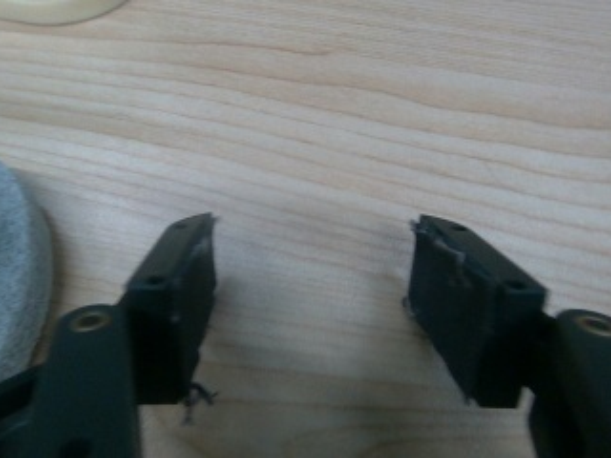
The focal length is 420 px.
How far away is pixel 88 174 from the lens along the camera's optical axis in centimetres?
12.4

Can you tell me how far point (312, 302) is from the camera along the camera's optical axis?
0.362 ft

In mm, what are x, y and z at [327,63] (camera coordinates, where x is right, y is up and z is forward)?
(8, 61, 154)

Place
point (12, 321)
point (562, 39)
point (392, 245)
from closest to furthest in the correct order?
point (12, 321), point (392, 245), point (562, 39)

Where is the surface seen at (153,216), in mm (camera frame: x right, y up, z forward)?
(-45, 4, 119)

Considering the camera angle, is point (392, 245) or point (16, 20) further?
point (16, 20)

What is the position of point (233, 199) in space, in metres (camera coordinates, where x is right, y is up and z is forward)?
(-0.022, 0.009, 0.123)

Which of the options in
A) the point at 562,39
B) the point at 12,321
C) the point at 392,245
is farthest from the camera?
the point at 562,39

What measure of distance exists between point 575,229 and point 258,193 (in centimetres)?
9.3

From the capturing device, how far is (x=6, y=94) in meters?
0.138

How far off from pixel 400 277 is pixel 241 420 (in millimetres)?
55

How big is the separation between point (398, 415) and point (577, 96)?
5.06 inches

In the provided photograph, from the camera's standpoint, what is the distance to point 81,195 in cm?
12.0

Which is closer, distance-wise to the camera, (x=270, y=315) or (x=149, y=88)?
(x=270, y=315)

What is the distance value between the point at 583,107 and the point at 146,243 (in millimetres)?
152

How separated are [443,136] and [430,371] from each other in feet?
0.250

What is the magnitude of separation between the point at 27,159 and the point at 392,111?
121 mm

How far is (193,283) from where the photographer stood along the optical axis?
7.7 cm

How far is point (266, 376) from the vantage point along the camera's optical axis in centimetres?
10.0

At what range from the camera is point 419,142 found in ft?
0.455

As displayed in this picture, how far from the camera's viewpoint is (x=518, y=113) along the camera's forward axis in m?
0.147

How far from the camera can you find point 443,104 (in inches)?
5.81

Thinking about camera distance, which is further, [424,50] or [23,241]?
[424,50]
